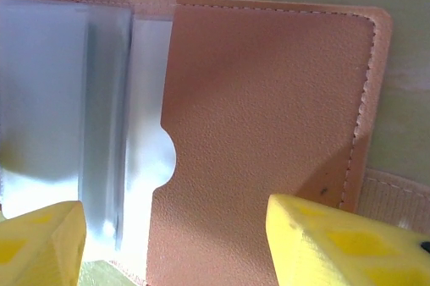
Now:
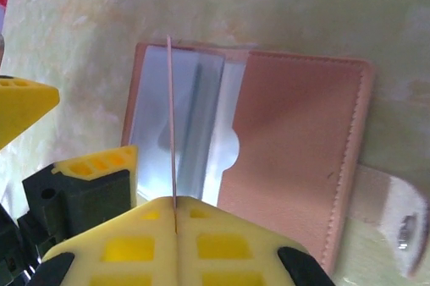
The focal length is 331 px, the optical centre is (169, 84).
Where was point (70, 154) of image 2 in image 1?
out of view
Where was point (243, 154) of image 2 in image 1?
[183, 163]
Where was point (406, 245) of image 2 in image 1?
out of view
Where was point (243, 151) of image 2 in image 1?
[183, 159]
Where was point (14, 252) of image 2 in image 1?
out of view
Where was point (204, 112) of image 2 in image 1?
[111, 101]
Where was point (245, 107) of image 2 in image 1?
[179, 93]
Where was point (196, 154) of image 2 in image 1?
[105, 164]
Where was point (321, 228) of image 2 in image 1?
hidden
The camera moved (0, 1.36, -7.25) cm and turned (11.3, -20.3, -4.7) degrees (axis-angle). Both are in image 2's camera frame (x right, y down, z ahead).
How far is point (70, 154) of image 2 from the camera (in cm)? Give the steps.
Match in image 1: out of view, so can't triangulate
Depth ≈ 31.9 cm
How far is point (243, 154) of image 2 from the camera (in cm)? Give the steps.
Match in image 1: (183, 163)
Lens distortion: small
Without the rotation = (183, 163) rotated by (-11.3, 20.3, 4.7) degrees = (303, 253)
Shift in y = 253 − 154 = 99 px
Pixels from centre = 253 − 84 = 169 px
Depth = (focal length × move down − pixels from centre × move ahead) ÷ shift = (331 × 1.36 − 169 × (-7.25)) ÷ 99 = (450.16 − (-1225.25)) ÷ 99 = 1675.41 ÷ 99 = 16.9 cm
